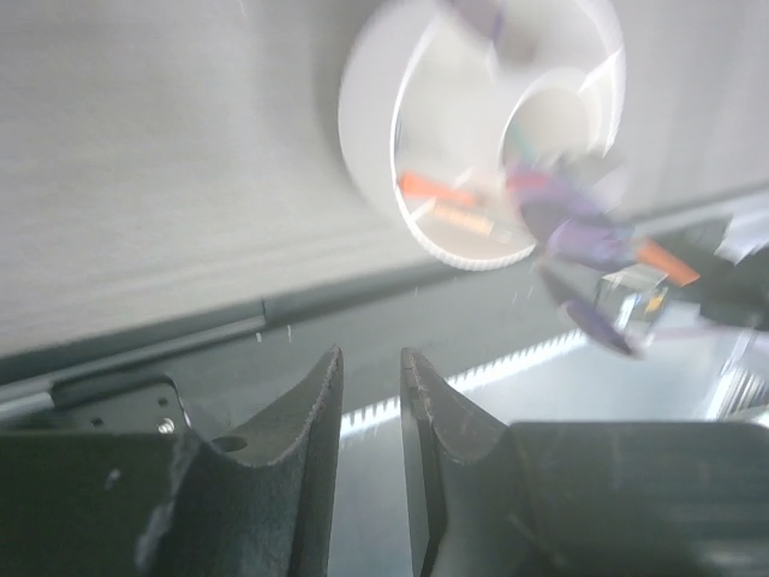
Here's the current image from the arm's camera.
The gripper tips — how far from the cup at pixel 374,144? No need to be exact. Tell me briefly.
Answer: Something like 13 cm.
